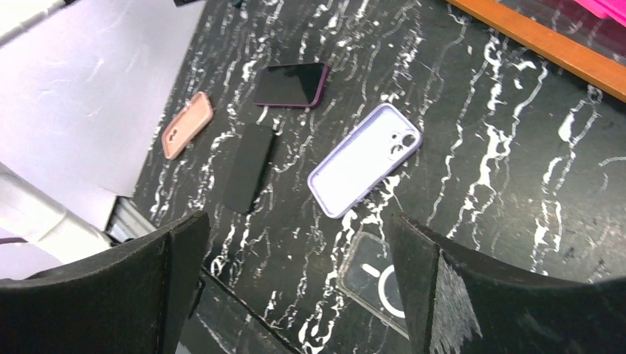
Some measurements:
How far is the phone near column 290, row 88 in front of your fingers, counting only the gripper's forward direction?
35.6 cm forward.

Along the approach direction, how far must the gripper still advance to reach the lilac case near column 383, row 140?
Close to 20.8 cm.

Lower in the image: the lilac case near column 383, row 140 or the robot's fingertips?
The robot's fingertips are lower in the image.

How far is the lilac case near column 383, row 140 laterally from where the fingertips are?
9.7 cm right, approximately.

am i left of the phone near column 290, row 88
No

